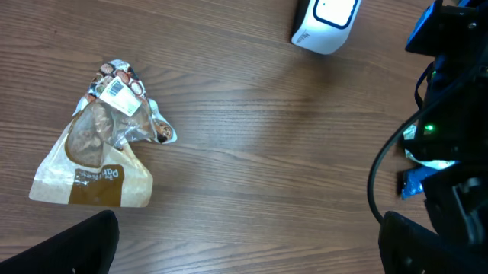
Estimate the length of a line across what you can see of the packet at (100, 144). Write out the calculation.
Physical size ~ 13.3 cm
Edges: (68, 124), (151, 175)
Size in the image = sqrt((151 - 68)**2 + (175 - 124)**2) = 97 px
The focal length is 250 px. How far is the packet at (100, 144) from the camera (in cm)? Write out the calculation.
Depth = focal length * physical size / size in the image = 250 * 13.3 / 97 = 34.3 cm
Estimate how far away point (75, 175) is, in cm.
34.0
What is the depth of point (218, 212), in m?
0.429
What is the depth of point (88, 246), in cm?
7.8
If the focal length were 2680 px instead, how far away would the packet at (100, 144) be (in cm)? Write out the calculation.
Depth = focal length * physical size / size in the image = 2680 * 13.3 / 97 = 367.5 cm
